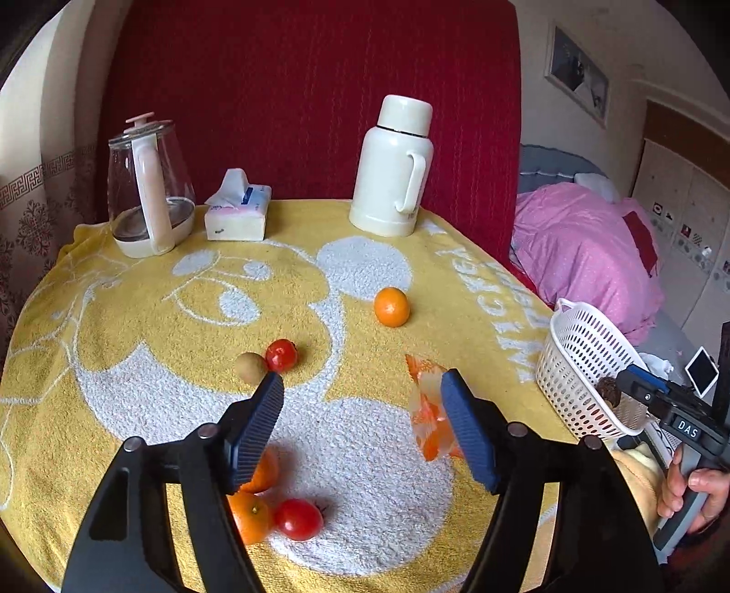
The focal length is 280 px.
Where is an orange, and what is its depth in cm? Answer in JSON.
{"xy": [391, 305], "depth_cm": 29.2}
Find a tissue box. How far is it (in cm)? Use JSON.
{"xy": [226, 223], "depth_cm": 37.1}
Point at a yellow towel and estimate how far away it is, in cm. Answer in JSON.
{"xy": [404, 515], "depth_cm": 15.2}
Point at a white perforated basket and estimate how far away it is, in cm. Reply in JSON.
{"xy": [584, 351], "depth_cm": 29.3}
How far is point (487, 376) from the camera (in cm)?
26.9
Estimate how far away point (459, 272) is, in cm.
43.0
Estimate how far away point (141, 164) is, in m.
0.221
